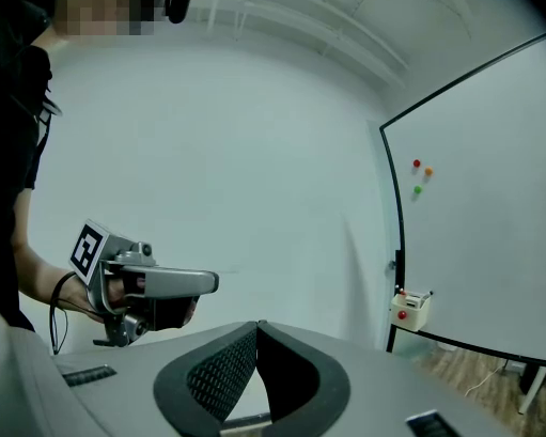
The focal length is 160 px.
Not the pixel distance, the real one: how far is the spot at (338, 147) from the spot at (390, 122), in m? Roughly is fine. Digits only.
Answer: 0.59
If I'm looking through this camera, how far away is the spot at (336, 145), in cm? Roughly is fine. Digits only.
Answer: 121
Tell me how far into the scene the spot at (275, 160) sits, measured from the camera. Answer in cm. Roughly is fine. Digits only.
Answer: 96
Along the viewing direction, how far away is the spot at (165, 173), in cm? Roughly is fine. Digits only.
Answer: 71
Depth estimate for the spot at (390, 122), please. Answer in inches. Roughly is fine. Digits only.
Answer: 25
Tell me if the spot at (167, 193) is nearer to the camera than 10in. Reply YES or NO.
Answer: NO
